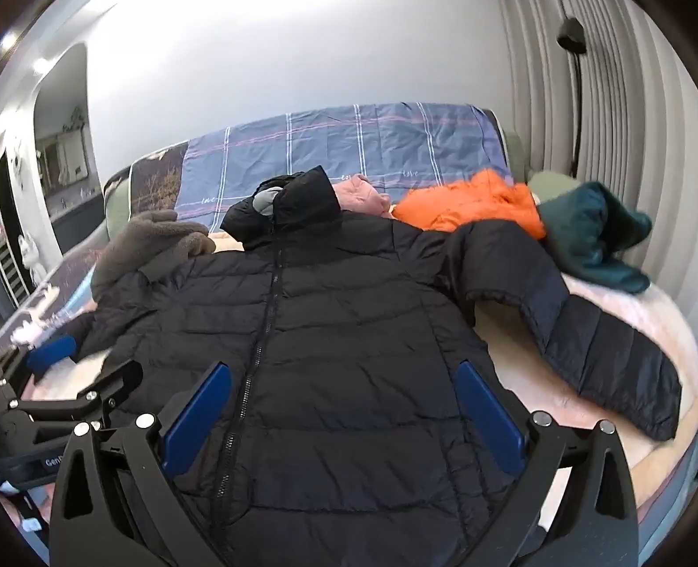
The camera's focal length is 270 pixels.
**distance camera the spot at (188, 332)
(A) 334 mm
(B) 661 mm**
A

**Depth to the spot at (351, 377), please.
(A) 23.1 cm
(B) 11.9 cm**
A

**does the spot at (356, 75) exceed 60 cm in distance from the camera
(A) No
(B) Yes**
B

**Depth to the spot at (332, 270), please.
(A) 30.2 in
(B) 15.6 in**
B

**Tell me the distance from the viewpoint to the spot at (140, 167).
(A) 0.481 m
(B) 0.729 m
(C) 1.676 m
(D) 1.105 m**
D

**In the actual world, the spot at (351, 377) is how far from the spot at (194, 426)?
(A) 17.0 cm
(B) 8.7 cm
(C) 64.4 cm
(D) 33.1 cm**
A

